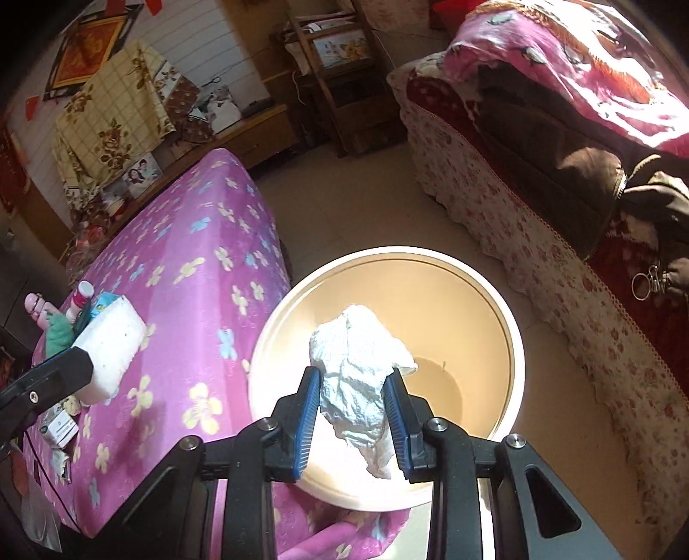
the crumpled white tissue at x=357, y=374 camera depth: 10.8 cm
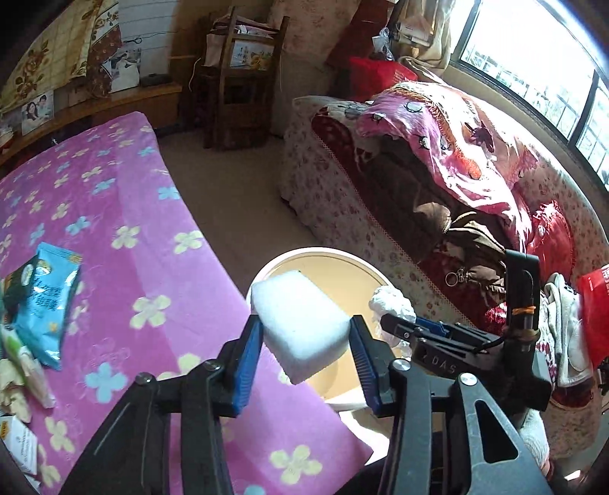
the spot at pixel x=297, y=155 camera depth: 82.0 cm
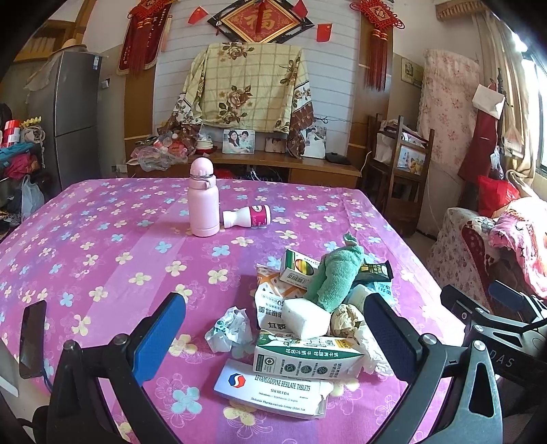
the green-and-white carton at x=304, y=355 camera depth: 18.7 cm
